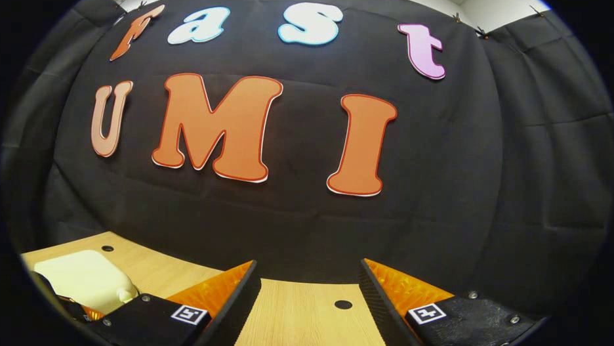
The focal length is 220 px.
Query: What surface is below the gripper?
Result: It is a light wood-grain tabletop with dark round holes in it.
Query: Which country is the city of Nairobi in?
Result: Kenya
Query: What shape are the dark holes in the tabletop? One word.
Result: Round
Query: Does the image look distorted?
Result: Yes, it has a wide fisheye look with curved edges and dark corners.
Query: Quick one: depth of the table seen at (305, 338)?
Result: Roughly 365mm.
